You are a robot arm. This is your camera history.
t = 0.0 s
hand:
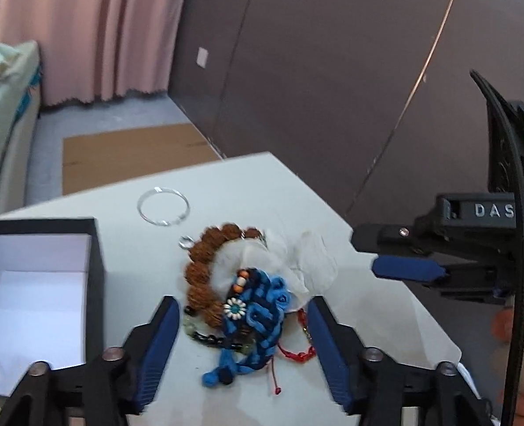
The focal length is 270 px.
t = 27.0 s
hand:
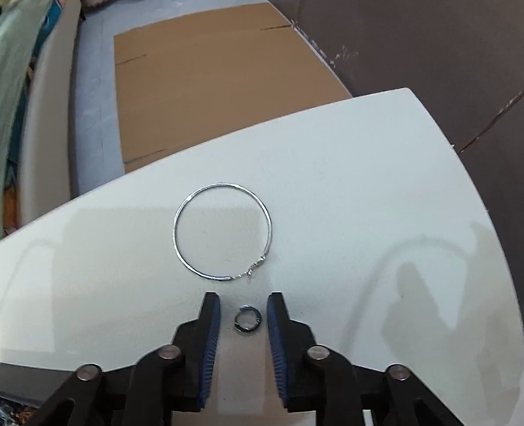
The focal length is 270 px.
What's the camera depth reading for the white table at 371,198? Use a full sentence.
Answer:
From where the picture was taken, the white table at 371,198 is about 14.7 centimetres away.
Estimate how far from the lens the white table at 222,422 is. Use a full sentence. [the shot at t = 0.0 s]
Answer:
The white table at 222,422 appears at a camera distance of 12.9 centimetres.
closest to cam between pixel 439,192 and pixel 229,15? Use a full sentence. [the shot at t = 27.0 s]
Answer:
For pixel 439,192 versus pixel 229,15, closer to the camera is pixel 439,192.
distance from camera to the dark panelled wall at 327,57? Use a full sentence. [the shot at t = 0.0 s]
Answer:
Seen from the camera, the dark panelled wall at 327,57 lies at a depth of 64.1 centimetres.
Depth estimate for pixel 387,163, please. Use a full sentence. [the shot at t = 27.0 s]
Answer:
The distance between the lens and pixel 387,163 is 15.5 centimetres.
